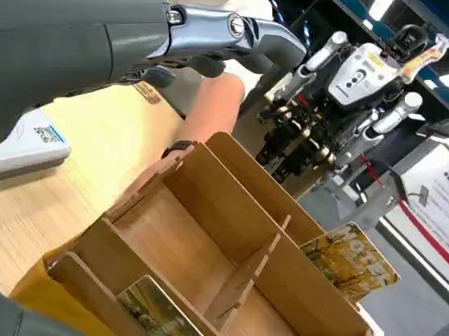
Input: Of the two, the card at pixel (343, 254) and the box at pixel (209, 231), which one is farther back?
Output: the box
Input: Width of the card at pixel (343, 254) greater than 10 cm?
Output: no
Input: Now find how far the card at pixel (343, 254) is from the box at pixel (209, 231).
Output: 10.8 cm
